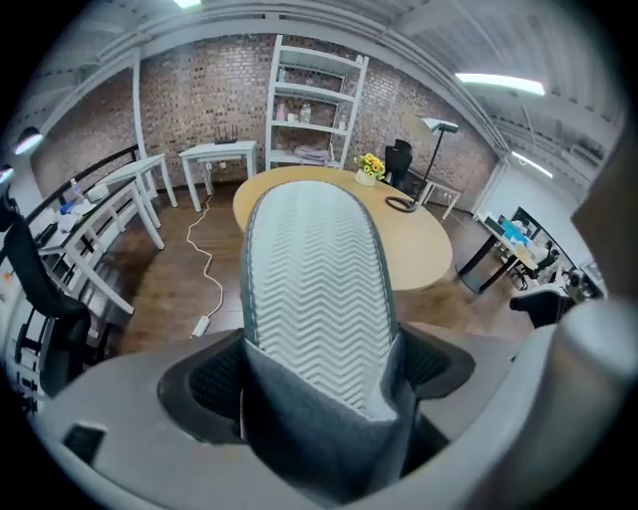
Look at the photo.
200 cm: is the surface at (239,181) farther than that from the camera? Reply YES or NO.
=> YES
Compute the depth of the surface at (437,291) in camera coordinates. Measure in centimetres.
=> 154.6 cm
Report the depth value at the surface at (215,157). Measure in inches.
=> 59.0 in
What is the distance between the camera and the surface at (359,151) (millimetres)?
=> 2457 mm
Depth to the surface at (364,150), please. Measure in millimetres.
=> 2454 mm
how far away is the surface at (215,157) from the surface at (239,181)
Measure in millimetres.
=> 1172 mm
